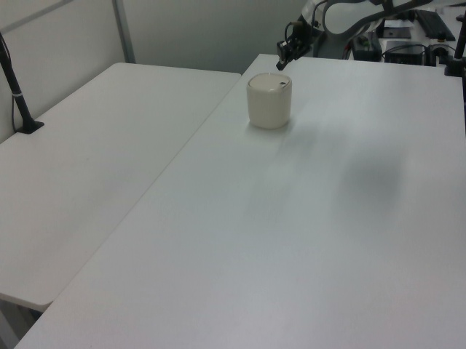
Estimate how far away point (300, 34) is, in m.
1.180
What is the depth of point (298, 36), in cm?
118.6
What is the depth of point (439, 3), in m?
0.915
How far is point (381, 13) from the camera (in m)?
0.954
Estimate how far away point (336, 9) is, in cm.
99.6
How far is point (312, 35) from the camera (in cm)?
117.4
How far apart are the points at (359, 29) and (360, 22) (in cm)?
1.8
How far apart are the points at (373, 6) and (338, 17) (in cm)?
7.9
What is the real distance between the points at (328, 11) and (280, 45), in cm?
21.6
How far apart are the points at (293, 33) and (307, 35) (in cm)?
4.4
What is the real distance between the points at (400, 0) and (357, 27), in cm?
10.4
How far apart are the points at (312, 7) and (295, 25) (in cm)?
7.9
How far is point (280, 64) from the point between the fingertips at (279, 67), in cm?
2.7
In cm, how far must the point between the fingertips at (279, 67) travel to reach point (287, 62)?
3.5
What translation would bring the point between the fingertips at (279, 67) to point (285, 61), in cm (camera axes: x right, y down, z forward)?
1.5, -0.9, -4.0
